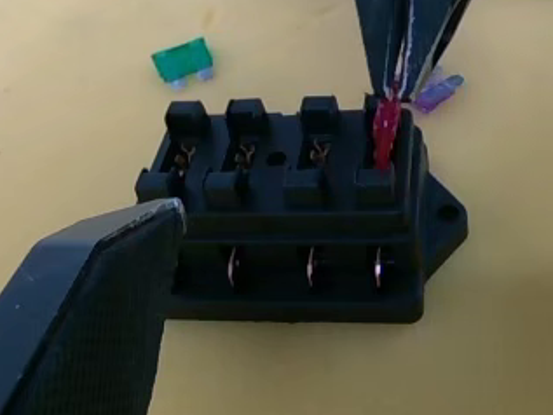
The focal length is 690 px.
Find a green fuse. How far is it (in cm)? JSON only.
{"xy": [182, 63], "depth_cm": 22.4}
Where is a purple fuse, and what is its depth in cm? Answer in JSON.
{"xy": [440, 93], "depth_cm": 20.0}
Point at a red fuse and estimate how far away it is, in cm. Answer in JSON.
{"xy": [386, 126], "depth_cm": 14.4}
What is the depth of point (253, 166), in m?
0.16
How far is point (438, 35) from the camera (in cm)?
12.2
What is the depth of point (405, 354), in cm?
14.3
